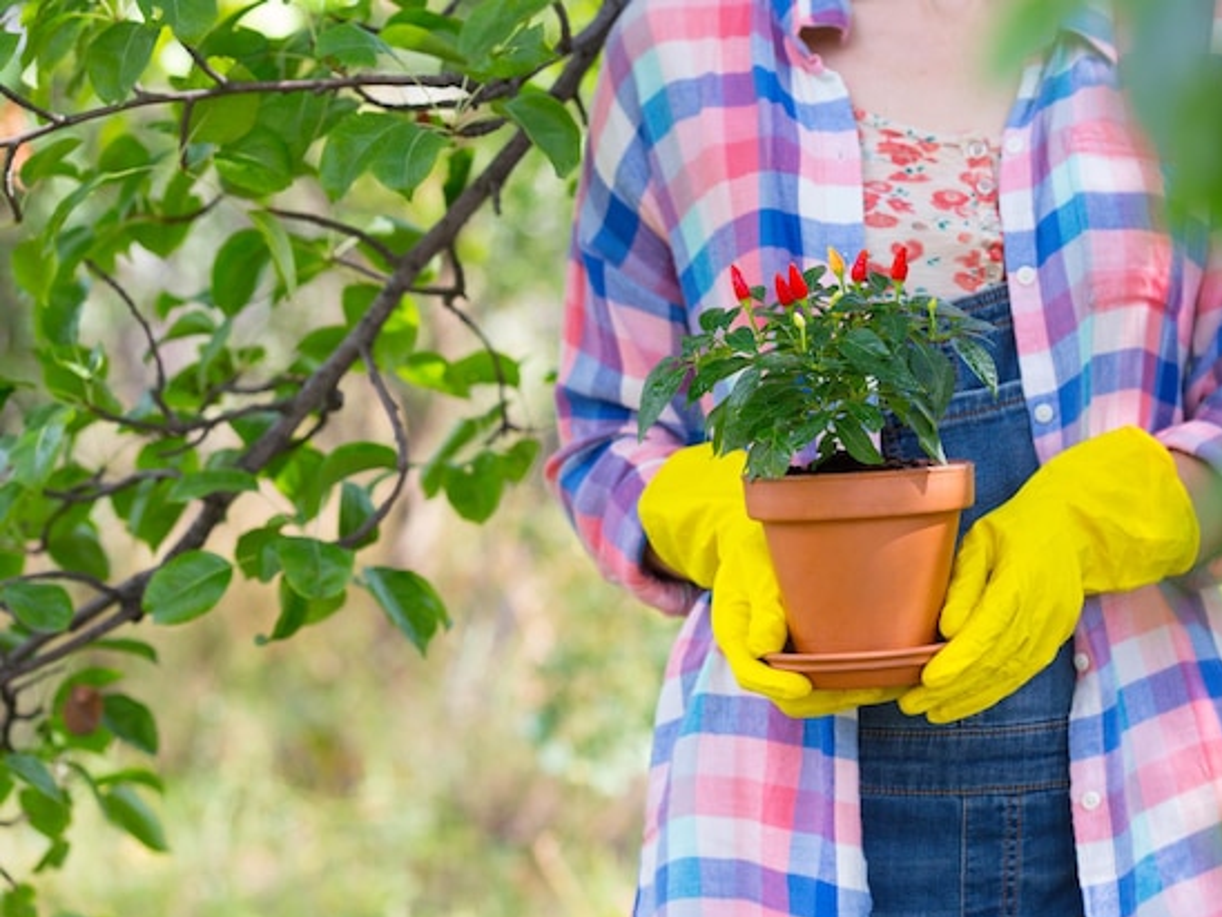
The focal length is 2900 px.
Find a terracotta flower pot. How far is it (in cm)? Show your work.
Location: (864, 554)
Edge pixels: (783, 594), (973, 498)
Size in pixels = sqrt((973 - 783)**2 + (594 - 498)**2) = 213 px
Real size ~ 12.7 cm
Depth = focal length * real size / size in pixels = 2900 * 12.7 / 213 = 172.9 cm
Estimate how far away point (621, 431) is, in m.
2.08
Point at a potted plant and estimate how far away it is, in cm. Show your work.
Location: (832, 451)
Edge pixels: (792, 264), (886, 683)
Size in pixels = sqrt((886 - 792)**2 + (683 - 264)**2) = 429 px
Real size ~ 25.7 cm
Depth = focal length * real size / size in pixels = 2900 * 25.7 / 429 = 173.7 cm
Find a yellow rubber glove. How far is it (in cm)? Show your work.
Location: (1053, 567)
Edge pixels: (906, 712), (1167, 451)
Size in pixels = sqrt((1167 - 906)**2 + (712 - 451)**2) = 369 px
Real size ~ 23.0 cm
Depth = focal length * real size / size in pixels = 2900 * 23.0 / 369 = 180.8 cm
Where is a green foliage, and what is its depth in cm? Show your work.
Location: (823, 369)
Edge pixels: (641, 396), (980, 346)
Size in pixels = sqrt((980 - 641)**2 + (396 - 346)**2) = 343 px
Real size ~ 20.3 cm
Depth = focal length * real size / size in pixels = 2900 * 20.3 / 343 = 171.6 cm
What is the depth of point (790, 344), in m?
1.73
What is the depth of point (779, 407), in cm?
170.8
